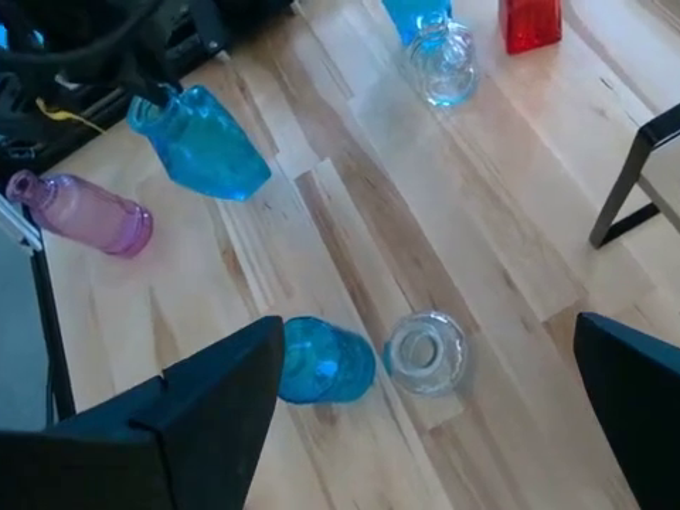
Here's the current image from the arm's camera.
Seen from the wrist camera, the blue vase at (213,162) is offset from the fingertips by 16 centimeters left.
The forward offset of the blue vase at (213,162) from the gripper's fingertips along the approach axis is 30 centimeters.
